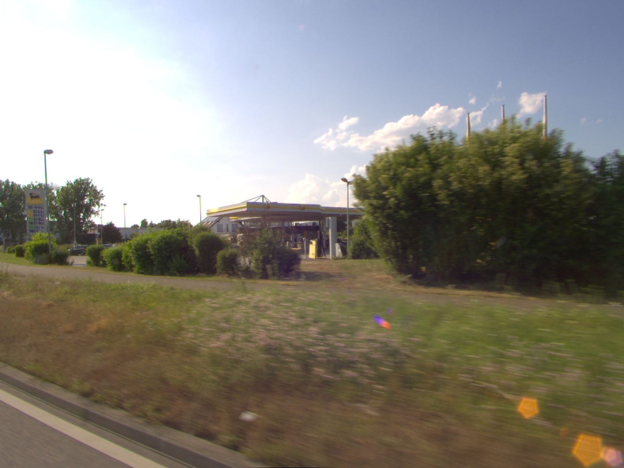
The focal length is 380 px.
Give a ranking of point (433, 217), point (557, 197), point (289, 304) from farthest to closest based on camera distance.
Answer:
point (433, 217)
point (557, 197)
point (289, 304)

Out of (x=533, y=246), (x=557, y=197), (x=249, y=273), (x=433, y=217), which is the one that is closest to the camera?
(x=557, y=197)

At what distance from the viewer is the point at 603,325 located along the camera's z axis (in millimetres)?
5139

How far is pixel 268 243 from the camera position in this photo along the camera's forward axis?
13732 mm

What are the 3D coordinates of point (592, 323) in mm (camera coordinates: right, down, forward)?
(3723, 1149, 5302)

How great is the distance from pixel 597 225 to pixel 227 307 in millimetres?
8423

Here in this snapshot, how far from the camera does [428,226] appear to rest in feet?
33.8

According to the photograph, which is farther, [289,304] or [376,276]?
[376,276]

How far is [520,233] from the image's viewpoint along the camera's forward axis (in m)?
9.12

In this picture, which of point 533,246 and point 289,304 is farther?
point 533,246

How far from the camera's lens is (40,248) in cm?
2709

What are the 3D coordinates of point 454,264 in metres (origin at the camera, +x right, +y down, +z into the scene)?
(3.80, 0.78, 10.43)

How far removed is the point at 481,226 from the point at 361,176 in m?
4.23

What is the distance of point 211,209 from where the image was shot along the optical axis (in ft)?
171

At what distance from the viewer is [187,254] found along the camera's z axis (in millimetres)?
16818

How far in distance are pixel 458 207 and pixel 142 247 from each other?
13030mm

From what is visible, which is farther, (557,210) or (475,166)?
(475,166)

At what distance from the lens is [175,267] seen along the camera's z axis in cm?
1542

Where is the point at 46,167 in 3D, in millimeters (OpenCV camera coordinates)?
(-19481, -4671, 27184)

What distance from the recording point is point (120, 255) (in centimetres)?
1905

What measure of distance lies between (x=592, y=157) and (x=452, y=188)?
3.13 meters

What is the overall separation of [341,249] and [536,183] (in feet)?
56.0

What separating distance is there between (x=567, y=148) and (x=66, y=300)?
39.8 feet
